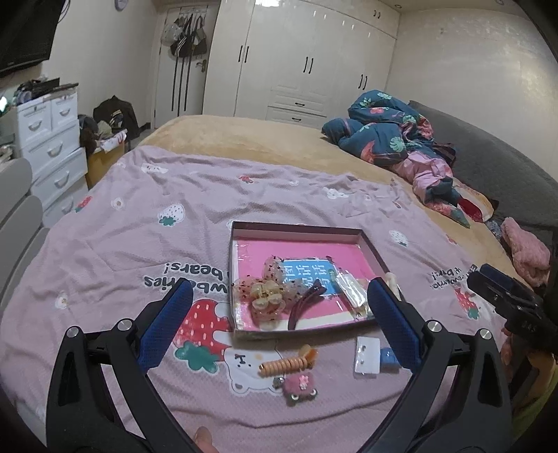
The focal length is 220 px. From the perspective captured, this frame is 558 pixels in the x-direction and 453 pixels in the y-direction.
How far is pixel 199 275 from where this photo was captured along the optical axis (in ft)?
1.090

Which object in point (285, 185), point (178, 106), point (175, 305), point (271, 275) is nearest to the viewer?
point (175, 305)

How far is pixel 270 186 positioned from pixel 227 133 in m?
0.673

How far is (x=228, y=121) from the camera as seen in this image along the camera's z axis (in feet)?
4.589

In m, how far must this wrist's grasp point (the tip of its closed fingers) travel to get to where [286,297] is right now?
0.195

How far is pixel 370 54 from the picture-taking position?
2.043 meters

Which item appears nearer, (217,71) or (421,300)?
(421,300)

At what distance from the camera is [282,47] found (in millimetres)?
1939

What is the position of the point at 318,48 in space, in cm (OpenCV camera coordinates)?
(49.9, -214.3, 198.2)

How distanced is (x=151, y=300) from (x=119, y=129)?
1909 mm

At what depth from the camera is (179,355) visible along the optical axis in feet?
0.704

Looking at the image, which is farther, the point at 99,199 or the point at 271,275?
the point at 99,199

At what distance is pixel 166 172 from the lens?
1.880 ft

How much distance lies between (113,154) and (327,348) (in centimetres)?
179.1

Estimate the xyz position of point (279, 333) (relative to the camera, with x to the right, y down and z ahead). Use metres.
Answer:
(0.001, 0.146, 0.255)

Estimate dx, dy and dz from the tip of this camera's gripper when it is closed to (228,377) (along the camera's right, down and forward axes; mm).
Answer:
(-62, 159, 81)

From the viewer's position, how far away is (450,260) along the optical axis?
49.0 centimetres

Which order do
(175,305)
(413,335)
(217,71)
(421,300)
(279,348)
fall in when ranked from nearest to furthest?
(413,335) < (175,305) < (279,348) < (421,300) < (217,71)

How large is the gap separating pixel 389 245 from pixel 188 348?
499 millimetres

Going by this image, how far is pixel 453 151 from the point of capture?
127.1 cm

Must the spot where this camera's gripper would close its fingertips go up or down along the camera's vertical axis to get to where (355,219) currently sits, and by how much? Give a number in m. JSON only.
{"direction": "up", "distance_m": 0.043}

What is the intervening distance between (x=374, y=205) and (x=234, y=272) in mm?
528

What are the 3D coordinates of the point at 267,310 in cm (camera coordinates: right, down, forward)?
(-1.6, 12.6, 28.8)

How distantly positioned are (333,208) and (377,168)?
2.405ft

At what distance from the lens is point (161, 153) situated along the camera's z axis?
0.664 metres

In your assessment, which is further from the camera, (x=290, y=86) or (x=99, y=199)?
(x=290, y=86)

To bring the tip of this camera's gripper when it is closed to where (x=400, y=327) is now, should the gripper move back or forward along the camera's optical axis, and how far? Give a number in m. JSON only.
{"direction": "back", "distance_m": 0.059}
